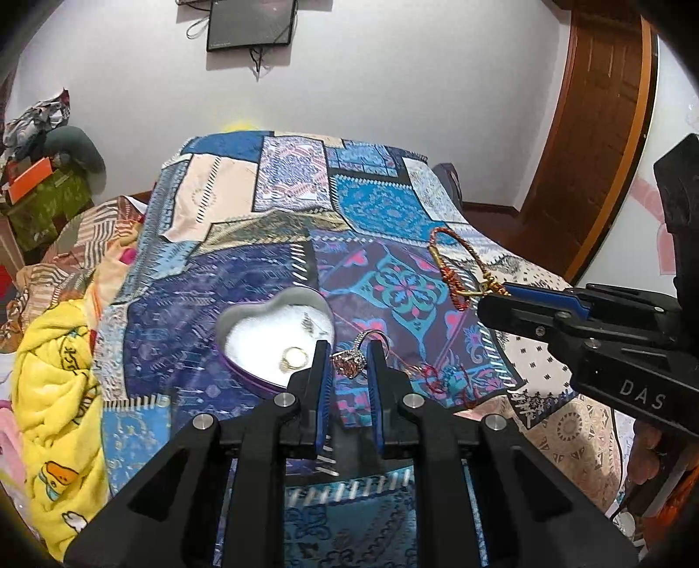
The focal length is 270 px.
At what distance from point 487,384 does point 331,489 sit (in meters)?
0.18

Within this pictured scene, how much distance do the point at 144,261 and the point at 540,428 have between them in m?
0.51

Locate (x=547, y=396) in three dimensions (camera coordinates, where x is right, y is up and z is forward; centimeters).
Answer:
(19.9, -11.6, 19.9)

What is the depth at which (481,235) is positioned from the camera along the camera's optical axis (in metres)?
0.57

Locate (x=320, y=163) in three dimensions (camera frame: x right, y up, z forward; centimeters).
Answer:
(-7.7, 29.7, 62.7)

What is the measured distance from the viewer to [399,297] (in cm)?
27.2

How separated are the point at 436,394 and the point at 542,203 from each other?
2.10 meters

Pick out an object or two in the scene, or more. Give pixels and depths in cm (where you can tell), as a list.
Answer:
- heart box (243,313): 20.9 cm
- yellow blanket (57,362)
- gold ring (293,358)
- quilt (245,271): 26.4 cm

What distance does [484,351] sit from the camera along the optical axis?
268 millimetres

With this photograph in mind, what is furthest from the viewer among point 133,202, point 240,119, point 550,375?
point 240,119

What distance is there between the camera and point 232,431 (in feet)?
0.21

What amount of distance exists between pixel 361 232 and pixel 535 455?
0.38 metres

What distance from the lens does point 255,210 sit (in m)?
0.49

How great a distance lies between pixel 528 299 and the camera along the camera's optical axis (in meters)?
0.11

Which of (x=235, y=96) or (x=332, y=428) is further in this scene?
(x=235, y=96)

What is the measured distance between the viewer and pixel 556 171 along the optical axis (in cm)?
141.6

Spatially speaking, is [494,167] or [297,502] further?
[494,167]

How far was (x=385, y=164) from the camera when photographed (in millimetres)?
687
